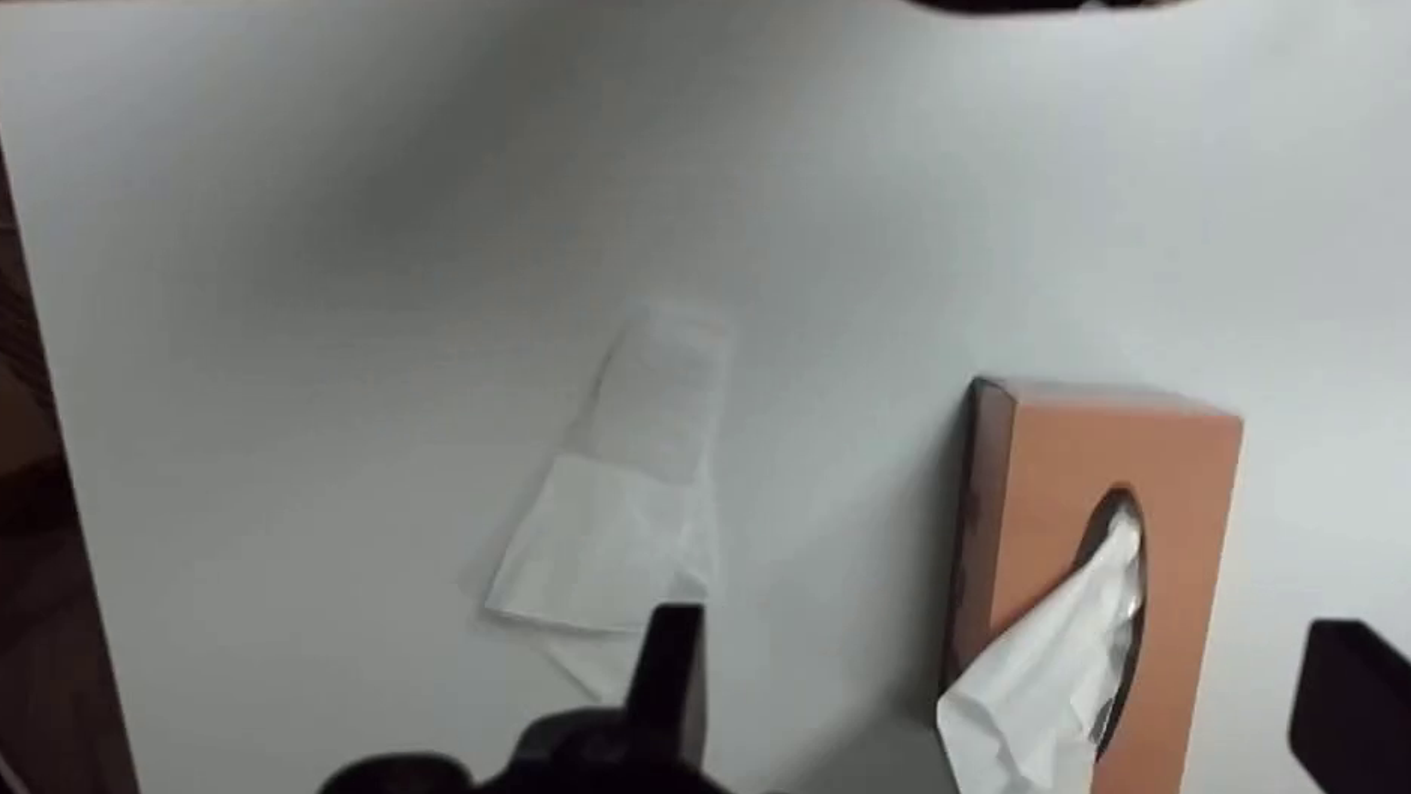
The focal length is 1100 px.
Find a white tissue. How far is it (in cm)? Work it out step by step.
Pixel: (610, 556)
Edge pixels: (560, 664), (727, 345)
Size in the image = √((727 - 560)² + (664 - 345)²) = 360 px
Real size ≈ 22.8 cm
Distance = focal length · real size / size in the image = 1100 · 22.8 / 360 = 69.7 cm
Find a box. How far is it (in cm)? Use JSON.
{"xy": [1071, 443], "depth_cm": 54.5}
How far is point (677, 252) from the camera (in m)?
0.64
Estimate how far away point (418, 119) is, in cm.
61.9
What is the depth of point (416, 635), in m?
0.69
